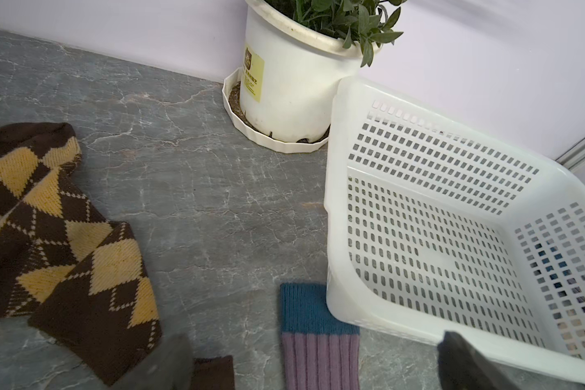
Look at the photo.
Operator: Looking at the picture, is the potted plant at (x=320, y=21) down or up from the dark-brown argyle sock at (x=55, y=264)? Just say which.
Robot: up
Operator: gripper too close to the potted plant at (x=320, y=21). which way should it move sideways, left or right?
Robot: left
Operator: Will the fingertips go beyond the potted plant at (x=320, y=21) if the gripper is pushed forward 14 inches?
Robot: yes
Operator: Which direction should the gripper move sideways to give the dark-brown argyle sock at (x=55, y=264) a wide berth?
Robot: right
